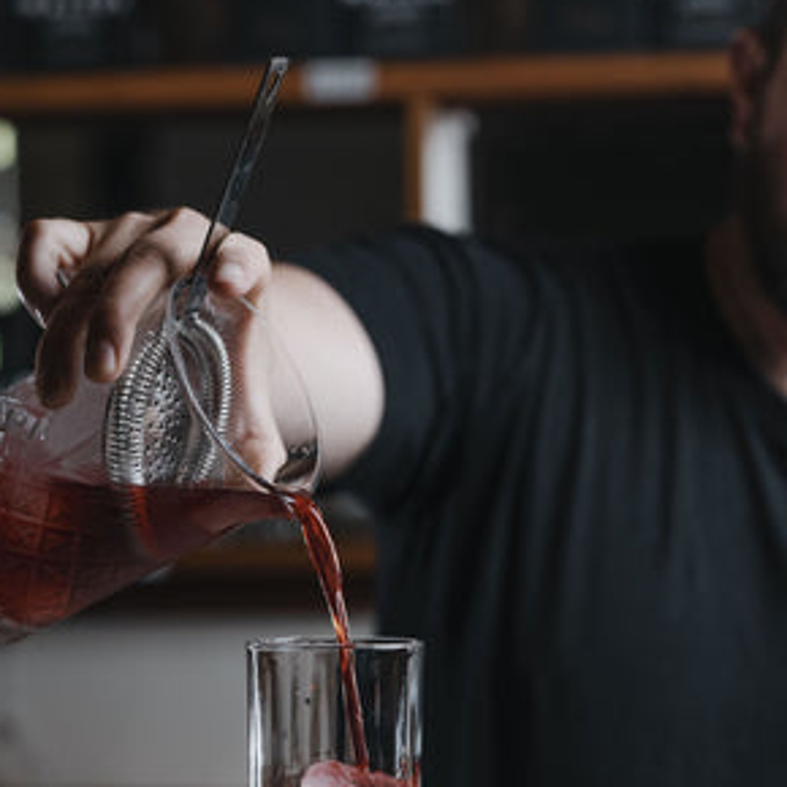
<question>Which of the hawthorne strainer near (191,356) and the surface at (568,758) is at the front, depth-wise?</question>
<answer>the hawthorne strainer near (191,356)</answer>
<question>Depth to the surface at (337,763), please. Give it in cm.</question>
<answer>94.6 cm</answer>
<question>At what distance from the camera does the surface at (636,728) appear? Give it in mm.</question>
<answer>1383 mm</answer>
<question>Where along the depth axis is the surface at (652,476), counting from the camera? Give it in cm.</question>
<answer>142.8 cm</answer>
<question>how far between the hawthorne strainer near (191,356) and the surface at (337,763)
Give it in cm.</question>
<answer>15.9 cm</answer>
